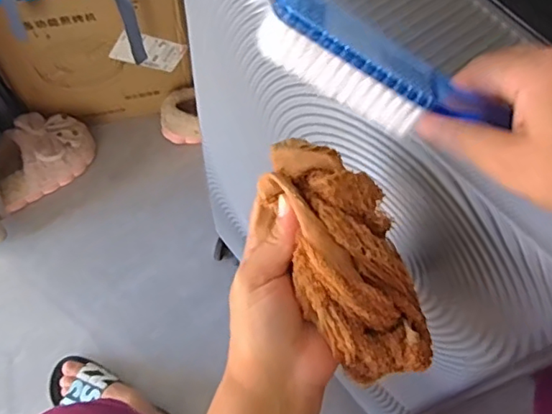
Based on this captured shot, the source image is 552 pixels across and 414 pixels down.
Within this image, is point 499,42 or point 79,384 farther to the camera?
point 79,384

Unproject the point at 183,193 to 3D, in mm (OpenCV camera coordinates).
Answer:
(-202, -29, 1263)

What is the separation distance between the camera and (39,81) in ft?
3.920

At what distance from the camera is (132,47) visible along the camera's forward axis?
3.480ft

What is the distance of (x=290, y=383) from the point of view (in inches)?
13.50

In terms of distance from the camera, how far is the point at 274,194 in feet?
1.113

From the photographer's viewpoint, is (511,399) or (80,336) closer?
(511,399)

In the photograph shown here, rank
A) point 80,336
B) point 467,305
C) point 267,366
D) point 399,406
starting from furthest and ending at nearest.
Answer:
point 80,336
point 399,406
point 467,305
point 267,366

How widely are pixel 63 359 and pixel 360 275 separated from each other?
953 mm

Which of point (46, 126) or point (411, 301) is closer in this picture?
point (411, 301)

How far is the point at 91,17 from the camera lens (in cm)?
107.4

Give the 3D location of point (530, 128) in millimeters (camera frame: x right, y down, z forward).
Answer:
(119, -37, 271)

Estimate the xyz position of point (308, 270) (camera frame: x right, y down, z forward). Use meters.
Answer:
(0.019, 0.036, 0.330)

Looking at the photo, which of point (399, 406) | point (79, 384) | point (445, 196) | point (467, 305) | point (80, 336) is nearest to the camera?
point (445, 196)

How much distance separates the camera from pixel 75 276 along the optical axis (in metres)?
1.220

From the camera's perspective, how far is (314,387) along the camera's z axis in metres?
0.352

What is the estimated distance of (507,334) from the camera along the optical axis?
432 mm

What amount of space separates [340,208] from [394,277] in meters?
0.055

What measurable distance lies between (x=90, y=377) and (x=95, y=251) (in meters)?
0.285

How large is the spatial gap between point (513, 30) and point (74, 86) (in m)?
1.021

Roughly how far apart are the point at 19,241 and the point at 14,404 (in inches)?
13.24

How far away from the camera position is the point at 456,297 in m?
0.458

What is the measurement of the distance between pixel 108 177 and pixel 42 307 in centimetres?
32.3
